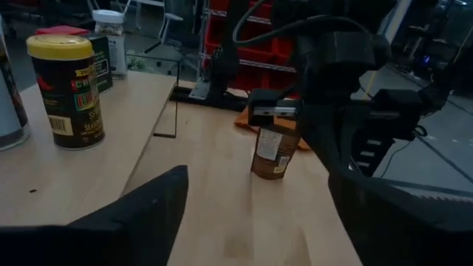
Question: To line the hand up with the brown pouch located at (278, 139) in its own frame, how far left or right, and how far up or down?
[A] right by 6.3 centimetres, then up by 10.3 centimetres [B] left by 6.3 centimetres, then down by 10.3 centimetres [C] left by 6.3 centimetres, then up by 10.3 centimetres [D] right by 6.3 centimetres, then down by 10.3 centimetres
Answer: [D] right by 6.3 centimetres, then down by 10.3 centimetres

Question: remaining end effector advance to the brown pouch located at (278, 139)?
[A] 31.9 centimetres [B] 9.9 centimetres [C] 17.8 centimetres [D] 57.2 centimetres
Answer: [A] 31.9 centimetres

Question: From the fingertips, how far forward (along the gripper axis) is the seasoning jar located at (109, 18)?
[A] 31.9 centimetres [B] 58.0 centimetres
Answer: [A] 31.9 centimetres

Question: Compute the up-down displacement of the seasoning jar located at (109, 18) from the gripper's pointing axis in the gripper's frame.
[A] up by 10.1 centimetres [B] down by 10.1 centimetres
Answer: [A] up by 10.1 centimetres

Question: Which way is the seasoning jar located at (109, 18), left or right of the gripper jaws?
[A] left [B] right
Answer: [A] left

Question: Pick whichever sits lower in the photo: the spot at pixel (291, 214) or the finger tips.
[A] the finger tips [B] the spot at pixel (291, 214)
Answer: [B] the spot at pixel (291, 214)

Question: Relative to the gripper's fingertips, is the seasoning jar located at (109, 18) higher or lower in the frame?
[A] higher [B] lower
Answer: [A] higher

